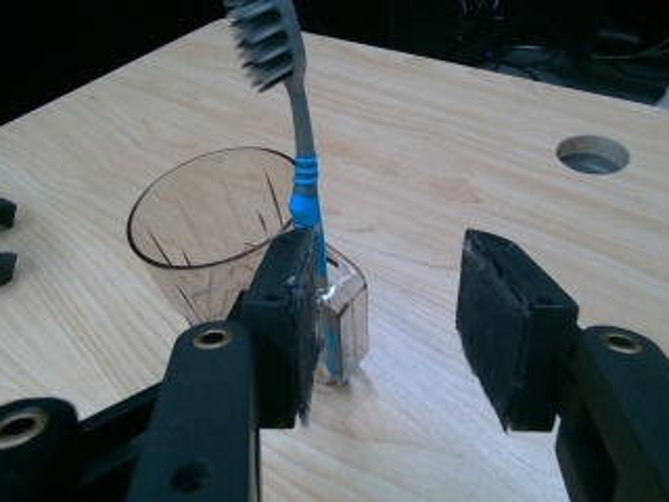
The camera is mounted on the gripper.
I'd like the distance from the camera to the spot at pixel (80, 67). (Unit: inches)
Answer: 27.7 in
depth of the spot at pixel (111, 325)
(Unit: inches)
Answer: 11.4 in
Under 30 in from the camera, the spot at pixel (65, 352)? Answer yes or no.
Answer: Yes
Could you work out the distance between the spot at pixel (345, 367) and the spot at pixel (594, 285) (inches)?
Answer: 6.0 in
